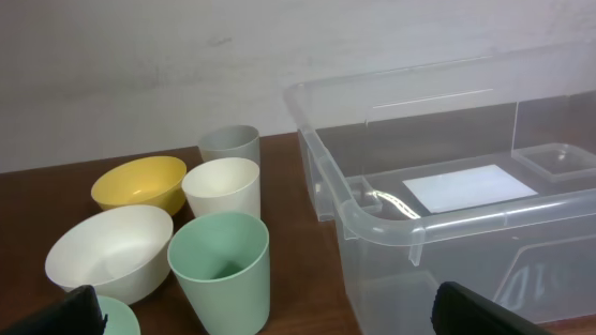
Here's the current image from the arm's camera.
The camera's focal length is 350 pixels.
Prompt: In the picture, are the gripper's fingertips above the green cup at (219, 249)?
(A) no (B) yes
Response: A

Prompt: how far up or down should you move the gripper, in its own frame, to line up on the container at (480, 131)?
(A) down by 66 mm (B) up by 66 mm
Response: A

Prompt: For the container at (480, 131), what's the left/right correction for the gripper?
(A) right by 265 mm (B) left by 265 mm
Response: A

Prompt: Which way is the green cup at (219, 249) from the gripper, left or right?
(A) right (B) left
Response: B

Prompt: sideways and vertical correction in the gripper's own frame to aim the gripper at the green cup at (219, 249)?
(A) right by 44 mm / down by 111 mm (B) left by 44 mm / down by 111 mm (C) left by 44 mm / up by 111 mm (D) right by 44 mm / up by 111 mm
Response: B

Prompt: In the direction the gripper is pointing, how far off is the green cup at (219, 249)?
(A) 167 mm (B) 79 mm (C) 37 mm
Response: A

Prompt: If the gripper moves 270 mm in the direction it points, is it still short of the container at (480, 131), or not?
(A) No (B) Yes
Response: B

